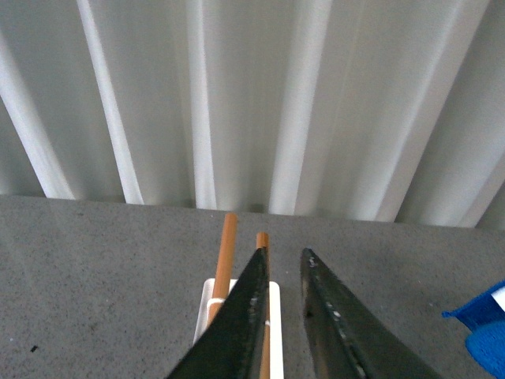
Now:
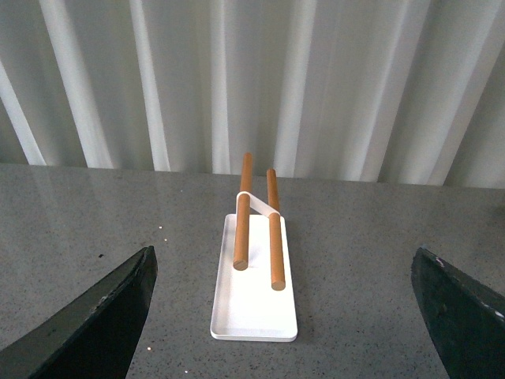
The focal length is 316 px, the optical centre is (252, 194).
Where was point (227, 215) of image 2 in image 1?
[207, 280]
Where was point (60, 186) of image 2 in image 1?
[4, 227]
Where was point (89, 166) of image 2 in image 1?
[47, 196]
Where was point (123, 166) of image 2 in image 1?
[88, 197]
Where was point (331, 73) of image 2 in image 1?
[345, 93]
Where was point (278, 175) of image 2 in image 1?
[275, 214]
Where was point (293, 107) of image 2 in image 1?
[296, 136]
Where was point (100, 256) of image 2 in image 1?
[33, 349]
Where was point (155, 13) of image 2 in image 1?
[110, 13]
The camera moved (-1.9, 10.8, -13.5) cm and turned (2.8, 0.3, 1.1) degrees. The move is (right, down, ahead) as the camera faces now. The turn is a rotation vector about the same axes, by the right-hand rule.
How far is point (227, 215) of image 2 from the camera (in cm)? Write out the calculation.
Match in image 1: (207, 280)
Lens distortion: small
Corrected for the turn = (207, 280) rotated by (-2.8, -0.3, -1.1) degrees = (206, 298)
Disparity in y = 298 − 215 = 83 px
Pixels from centre = 298 − 194 = 104 px
Depth = (focal length × move down − pixels from centre × move ahead) / disparity = (316 × 10.8 − 104 × (-13.5)) / 83 = (3412.8 − (-1404)) / 83 = 4816.8 / 83 = 58.0 cm
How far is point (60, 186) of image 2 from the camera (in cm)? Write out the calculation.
Match in image 1: (4, 227)
Lens distortion: small
Corrected for the turn = (4, 227) rotated by (-2.8, -0.3, -1.1) degrees = (0, 248)
Disparity in y = 248 − 186 = 62 px
Pixels from centre = 248 − 194 = 54 px
Depth = (focal length × move down − pixels from centre × move ahead) / disparity = (316 × 10.8 − 54 × (-13.5)) / 62 = (3412.8 − (-729)) / 62 = 4141.8 / 62 = 66.8 cm
